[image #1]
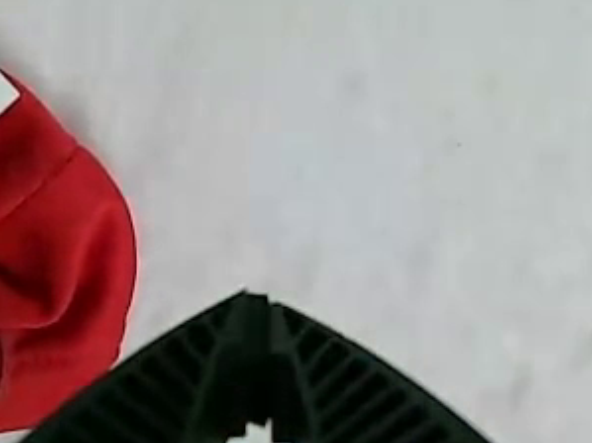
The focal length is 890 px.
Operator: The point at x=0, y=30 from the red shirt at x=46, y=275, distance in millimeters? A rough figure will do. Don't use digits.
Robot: fifty-five millimetres
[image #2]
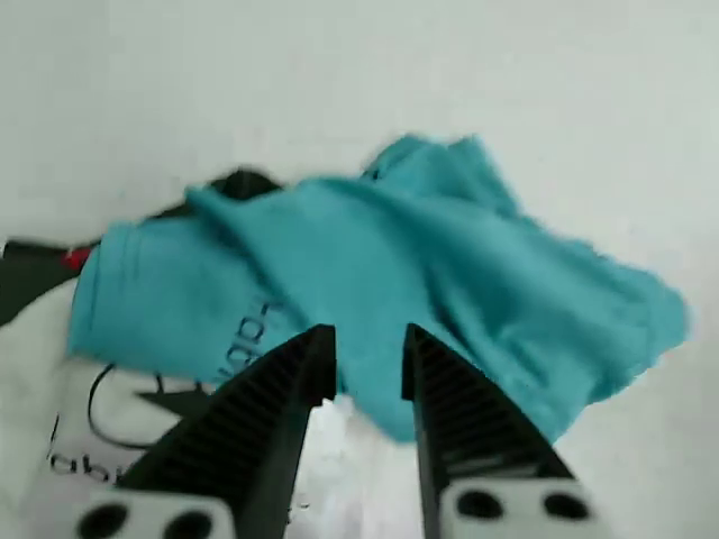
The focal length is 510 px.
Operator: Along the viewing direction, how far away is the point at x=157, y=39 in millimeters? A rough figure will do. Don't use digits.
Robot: four hundred eleven millimetres
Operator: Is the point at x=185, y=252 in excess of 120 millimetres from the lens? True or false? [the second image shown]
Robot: true
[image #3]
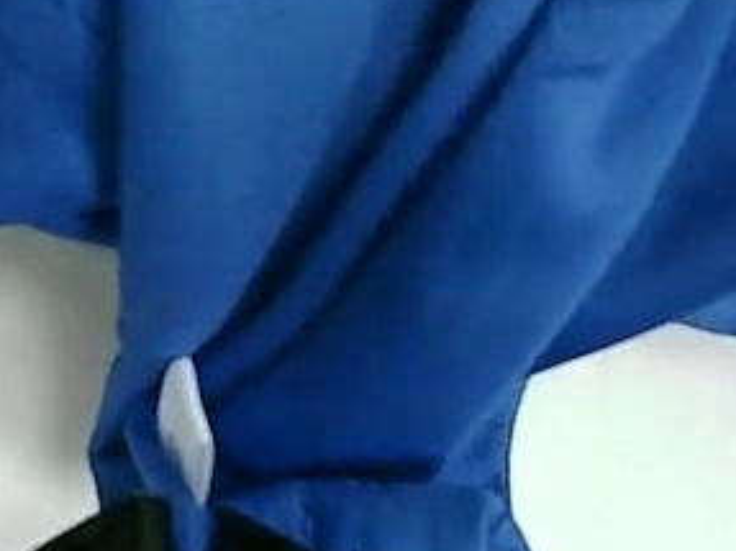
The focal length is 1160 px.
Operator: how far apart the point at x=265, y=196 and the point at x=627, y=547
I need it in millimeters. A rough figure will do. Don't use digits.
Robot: eighty-eight millimetres
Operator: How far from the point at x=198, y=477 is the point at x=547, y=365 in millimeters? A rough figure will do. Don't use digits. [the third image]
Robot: forty-seven millimetres
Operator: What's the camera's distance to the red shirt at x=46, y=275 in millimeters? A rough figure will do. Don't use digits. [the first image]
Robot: one hundred ninety-five millimetres
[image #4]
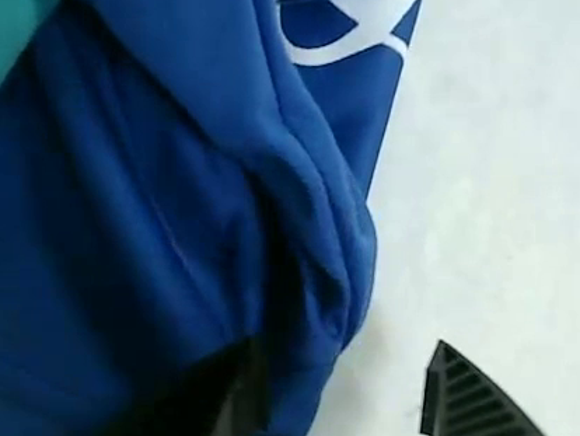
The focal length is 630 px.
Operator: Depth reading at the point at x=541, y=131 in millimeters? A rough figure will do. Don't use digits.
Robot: one hundred fifty millimetres
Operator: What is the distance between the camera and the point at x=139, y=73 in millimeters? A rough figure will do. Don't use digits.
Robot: one hundred seventeen millimetres
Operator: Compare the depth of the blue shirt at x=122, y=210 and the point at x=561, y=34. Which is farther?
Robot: the point at x=561, y=34
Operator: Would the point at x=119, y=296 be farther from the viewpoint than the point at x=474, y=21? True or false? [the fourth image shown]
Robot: false
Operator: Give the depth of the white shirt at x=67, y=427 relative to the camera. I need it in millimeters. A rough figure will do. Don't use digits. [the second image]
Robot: two hundred fifty-nine millimetres
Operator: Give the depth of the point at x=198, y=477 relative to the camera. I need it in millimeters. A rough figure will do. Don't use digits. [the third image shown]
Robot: one hundred thirty-two millimetres
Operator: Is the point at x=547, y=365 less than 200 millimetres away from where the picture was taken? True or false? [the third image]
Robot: true
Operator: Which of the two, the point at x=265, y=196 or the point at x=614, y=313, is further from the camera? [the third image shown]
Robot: the point at x=614, y=313
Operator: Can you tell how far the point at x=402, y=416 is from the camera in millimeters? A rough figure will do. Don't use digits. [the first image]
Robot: one hundred three millimetres
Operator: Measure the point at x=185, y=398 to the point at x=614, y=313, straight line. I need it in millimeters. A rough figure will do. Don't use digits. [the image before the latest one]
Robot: fifty-three millimetres
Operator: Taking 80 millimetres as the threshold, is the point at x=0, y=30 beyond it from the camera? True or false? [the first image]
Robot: true
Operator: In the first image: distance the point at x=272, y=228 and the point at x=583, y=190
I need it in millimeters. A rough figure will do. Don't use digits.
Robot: seventy-five millimetres
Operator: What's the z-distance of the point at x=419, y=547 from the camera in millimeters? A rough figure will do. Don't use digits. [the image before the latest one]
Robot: one hundred thirty-eight millimetres
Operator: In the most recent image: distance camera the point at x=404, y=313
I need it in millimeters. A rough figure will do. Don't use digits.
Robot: one hundred forty millimetres
